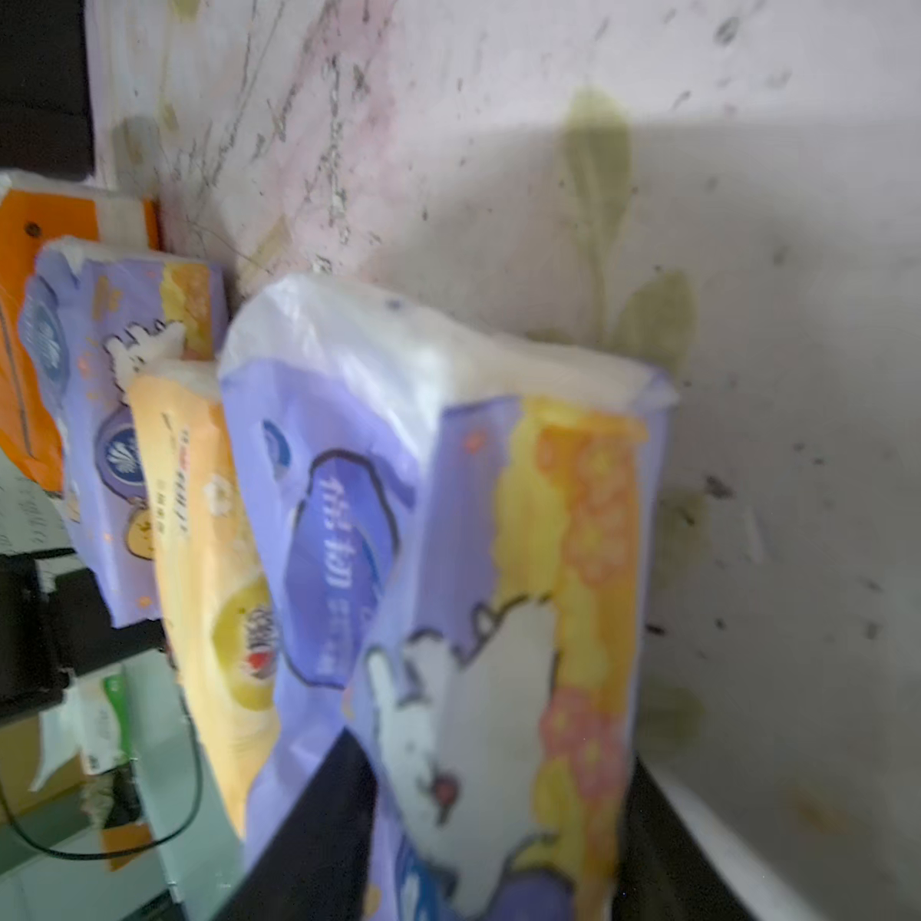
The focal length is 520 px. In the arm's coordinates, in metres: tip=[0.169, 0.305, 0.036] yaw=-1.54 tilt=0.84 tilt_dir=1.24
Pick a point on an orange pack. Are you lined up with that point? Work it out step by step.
Orange pack: pixel (21, 209)
Going straight down, the gripper lands at: (565, 678)
Error right in the picture ≈ -0.257 m
Error up in the picture ≈ 0.119 m
Picture right, in the arm's axes = (cos(yaw), sin(yaw)) = (cos(-1.54), sin(-1.54)) = (0.031, -1.000)
Picture up, in the arm's axes = (-sin(yaw), cos(yaw)) = (1.000, 0.031)
Move = error right × picture right + error up × picture up = -0.257 × (0.031, -1.000) + 0.119 × (1.000, 0.031) = (0.111, 0.261) m
New position = tip + move = (0.169, 0.305) + (0.111, 0.261) = (0.280, 0.566) m
Distance to move = √(0.111² + 0.261²) = 0.284 m
Lined up (within 0.02 m)? 0.284 ≥ 0.02, so no
